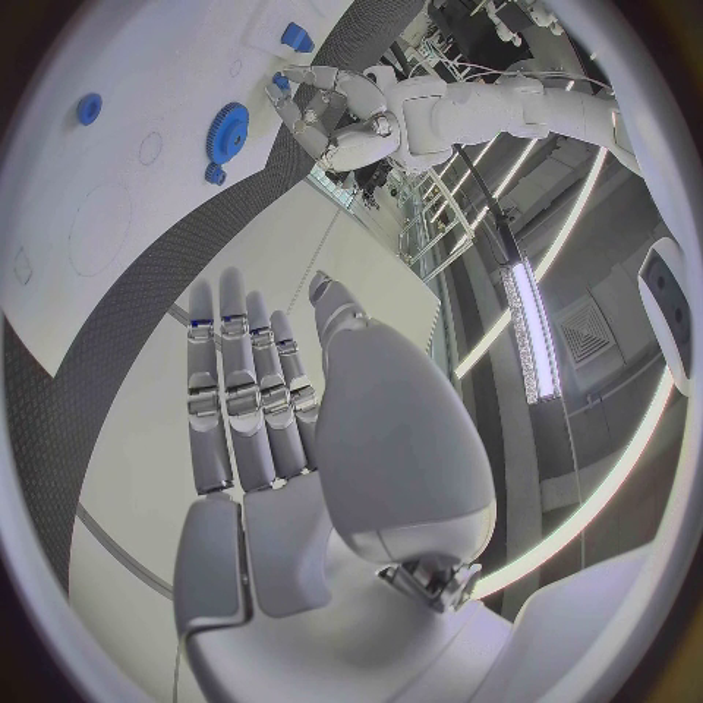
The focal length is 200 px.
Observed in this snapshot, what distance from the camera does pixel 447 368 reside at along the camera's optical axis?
2161 millimetres

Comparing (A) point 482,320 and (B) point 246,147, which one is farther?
(A) point 482,320

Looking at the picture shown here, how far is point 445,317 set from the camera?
2.314 meters

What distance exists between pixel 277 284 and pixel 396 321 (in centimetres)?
72.5

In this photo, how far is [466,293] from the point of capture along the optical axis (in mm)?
2353

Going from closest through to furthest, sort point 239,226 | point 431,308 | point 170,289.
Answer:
point 170,289, point 239,226, point 431,308

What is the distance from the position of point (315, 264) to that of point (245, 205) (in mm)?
733

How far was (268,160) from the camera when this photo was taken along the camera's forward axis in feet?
0.895

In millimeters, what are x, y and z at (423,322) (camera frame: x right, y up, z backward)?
(552, 153, -1299)

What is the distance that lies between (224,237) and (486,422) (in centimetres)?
235.9

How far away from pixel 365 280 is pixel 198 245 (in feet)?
3.224

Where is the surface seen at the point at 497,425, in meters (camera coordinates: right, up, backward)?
(1.564, -0.613, -1.611)

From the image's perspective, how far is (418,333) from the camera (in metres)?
1.290

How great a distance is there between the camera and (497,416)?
1639 mm

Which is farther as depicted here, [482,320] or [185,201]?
[482,320]

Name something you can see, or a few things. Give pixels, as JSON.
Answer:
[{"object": "gear", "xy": [227, 131]}]

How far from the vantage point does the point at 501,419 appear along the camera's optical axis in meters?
1.588

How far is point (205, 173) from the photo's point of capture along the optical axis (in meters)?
0.154
